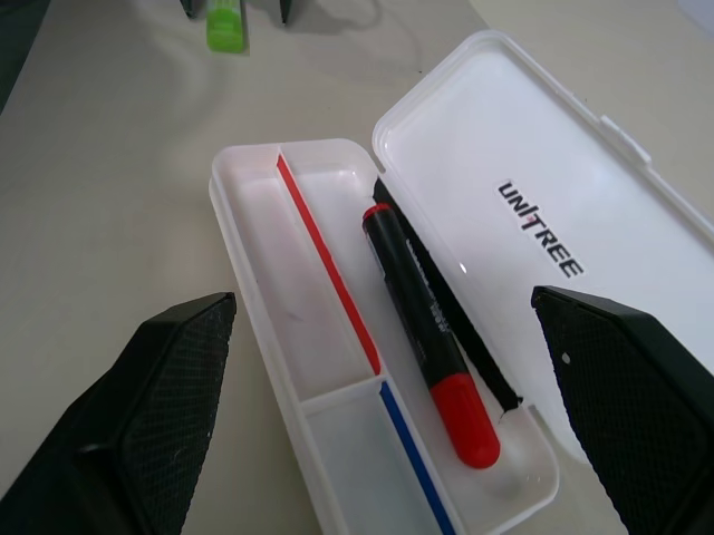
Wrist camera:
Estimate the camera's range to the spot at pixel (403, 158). 22.7 centimeters
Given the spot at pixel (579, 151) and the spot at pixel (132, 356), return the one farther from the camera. the spot at pixel (579, 151)
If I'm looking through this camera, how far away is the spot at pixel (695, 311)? 14.5 centimeters
